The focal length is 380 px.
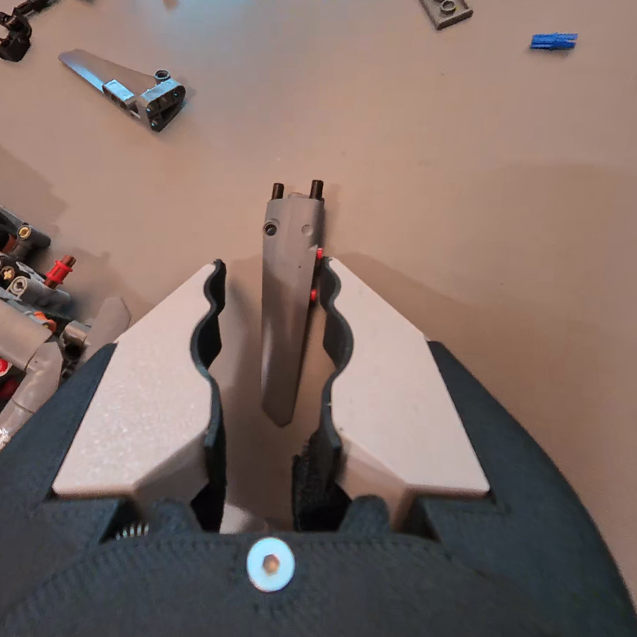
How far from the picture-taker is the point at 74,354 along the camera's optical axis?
0.126m

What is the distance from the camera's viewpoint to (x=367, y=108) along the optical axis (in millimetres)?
168

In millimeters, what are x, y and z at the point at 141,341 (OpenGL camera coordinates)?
(-44, -5, -88)

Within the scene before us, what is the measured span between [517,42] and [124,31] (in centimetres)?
19.6

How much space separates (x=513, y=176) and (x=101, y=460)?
168 mm

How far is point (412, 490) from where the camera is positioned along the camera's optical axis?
65 mm

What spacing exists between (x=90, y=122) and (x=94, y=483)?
19.5cm

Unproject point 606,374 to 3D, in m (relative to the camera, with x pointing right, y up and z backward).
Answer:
(0.094, -0.018, -0.140)

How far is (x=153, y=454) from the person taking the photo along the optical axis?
0.212 feet

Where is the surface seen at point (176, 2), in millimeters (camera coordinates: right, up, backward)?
(-79, 173, -190)

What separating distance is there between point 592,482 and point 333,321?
0.100 m

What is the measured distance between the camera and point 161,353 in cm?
8.6

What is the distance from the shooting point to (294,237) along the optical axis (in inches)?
5.65

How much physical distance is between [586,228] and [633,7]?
101 millimetres

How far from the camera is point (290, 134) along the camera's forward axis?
0.168m

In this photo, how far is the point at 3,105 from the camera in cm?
18.5

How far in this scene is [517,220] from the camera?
153mm
